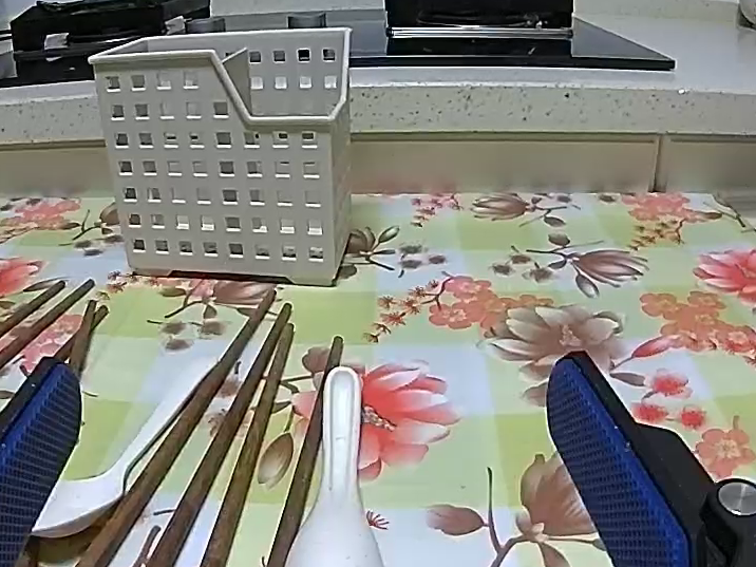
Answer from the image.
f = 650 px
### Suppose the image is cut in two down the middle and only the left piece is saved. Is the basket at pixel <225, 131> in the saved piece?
Yes

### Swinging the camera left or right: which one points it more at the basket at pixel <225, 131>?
Left

